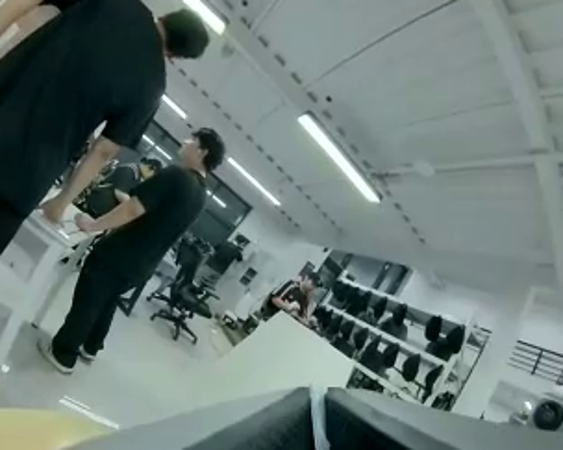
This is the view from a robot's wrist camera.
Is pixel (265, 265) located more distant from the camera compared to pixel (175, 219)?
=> Yep
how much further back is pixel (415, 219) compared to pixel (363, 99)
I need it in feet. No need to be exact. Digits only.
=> 3
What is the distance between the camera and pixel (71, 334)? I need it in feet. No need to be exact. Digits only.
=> 4
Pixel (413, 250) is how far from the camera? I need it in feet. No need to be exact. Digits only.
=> 13
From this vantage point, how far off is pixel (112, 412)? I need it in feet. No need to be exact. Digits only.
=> 5
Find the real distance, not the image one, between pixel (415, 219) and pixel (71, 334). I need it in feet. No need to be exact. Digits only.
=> 12
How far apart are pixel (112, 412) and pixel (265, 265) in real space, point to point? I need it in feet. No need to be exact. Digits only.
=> 12
